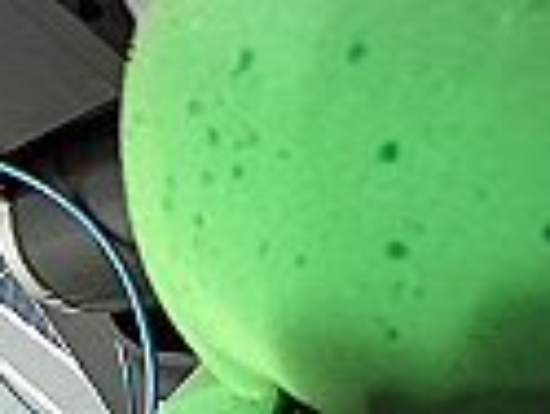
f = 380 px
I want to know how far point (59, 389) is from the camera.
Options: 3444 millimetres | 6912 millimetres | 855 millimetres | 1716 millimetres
855 millimetres
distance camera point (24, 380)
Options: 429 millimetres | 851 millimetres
851 millimetres
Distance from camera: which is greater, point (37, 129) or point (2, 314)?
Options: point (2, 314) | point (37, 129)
point (2, 314)
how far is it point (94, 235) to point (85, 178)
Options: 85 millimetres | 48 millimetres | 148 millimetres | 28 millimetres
28 millimetres
